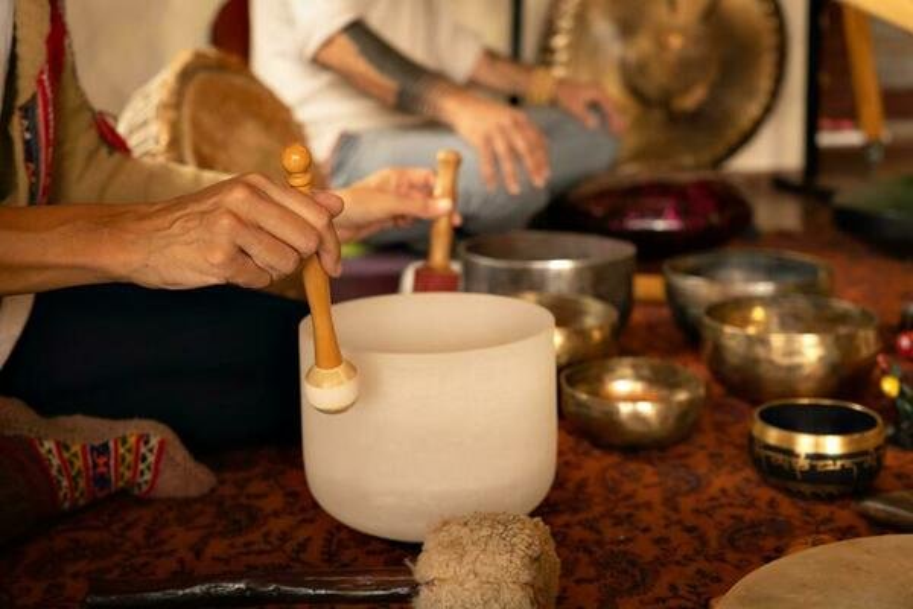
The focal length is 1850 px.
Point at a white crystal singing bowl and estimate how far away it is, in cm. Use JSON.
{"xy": [435, 411], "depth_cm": 156.9}
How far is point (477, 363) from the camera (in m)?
1.565
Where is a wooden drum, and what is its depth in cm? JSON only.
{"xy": [209, 116], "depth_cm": 218.9}
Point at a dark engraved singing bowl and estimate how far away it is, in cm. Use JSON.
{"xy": [737, 280], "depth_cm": 223.2}
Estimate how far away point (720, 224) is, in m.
2.679
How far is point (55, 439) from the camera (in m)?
1.731
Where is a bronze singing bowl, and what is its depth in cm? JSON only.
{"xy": [788, 346], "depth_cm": 187.9}
